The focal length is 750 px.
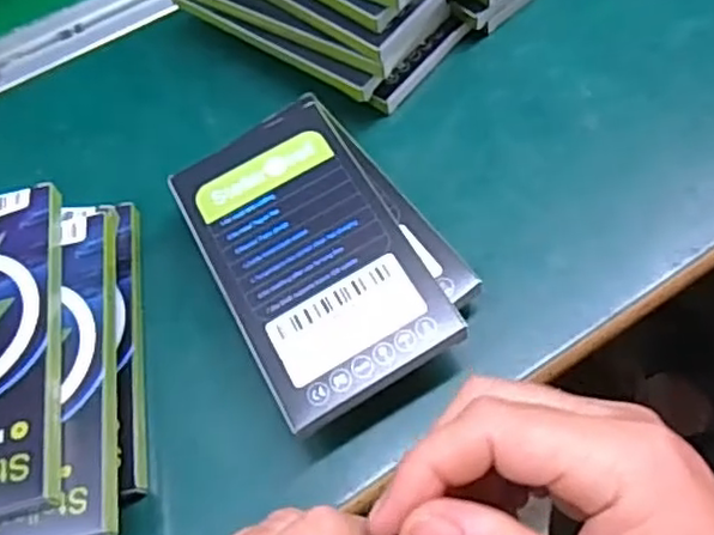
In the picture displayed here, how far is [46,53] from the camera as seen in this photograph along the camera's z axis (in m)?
0.445

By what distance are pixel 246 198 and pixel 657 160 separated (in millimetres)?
202

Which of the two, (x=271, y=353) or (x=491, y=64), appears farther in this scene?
(x=491, y=64)

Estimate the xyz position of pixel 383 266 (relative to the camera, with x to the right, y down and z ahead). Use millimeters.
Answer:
(12, -2, 316)

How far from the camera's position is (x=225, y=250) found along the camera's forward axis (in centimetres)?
32.9

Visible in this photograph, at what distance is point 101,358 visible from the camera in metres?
0.315

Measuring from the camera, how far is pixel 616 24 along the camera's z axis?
1.313 feet

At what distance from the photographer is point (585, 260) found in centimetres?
34.8

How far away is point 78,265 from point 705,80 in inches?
12.70

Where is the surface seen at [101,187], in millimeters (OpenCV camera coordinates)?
(-131, -44, 392)

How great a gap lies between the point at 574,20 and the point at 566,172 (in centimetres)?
10.3

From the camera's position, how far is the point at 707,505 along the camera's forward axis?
201mm

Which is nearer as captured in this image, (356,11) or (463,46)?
(356,11)

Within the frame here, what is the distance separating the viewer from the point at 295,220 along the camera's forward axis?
0.331 meters

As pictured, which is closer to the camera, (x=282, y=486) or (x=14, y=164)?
(x=282, y=486)

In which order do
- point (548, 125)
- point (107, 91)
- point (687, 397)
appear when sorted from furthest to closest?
point (687, 397) > point (107, 91) > point (548, 125)

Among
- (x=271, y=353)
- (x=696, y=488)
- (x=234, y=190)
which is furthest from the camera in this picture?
(x=234, y=190)

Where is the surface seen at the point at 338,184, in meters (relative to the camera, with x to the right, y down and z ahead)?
(-0.008, -0.039, 0.335)

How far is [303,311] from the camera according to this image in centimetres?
31.3

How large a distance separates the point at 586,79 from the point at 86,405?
0.285 metres

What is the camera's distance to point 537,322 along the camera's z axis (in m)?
0.338

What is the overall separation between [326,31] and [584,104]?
14.0cm

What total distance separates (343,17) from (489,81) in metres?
0.095
